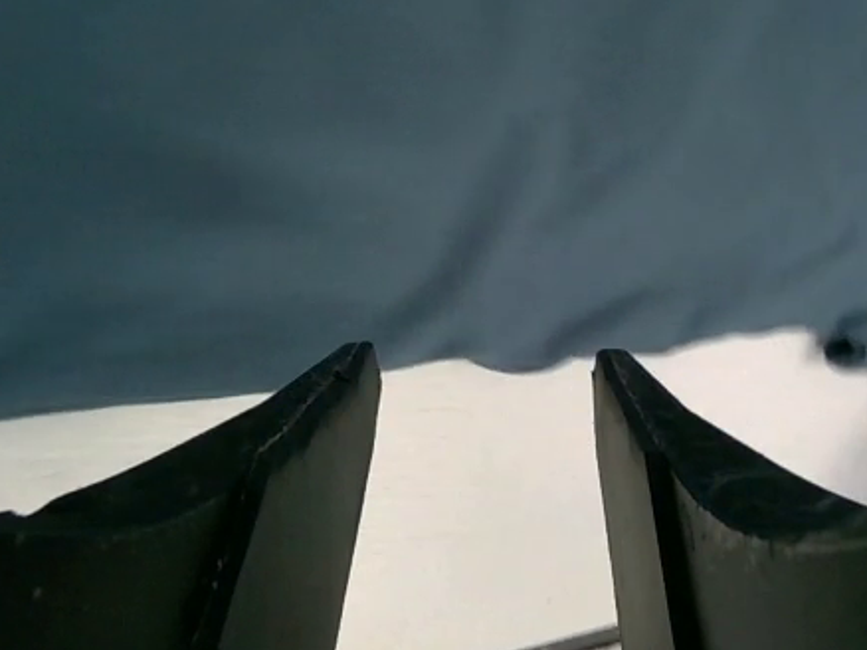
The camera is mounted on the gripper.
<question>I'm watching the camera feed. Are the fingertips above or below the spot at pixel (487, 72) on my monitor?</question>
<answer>The fingertips appear below the spot at pixel (487, 72) in the photo.</answer>
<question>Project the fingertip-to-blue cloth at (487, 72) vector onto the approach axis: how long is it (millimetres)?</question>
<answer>76 millimeters in the pointing direction.</answer>
